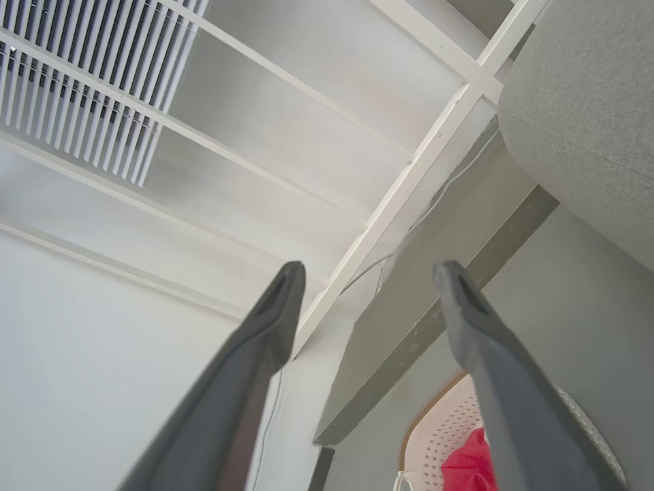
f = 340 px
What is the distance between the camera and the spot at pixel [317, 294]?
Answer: 1.029 m
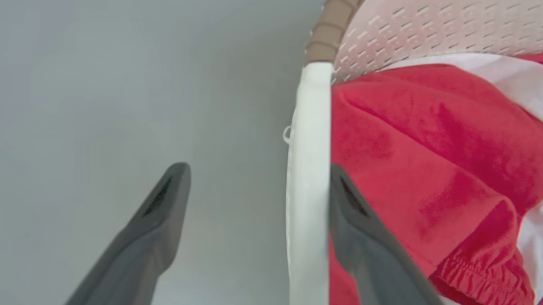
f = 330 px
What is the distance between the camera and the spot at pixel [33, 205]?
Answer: 0.206 m
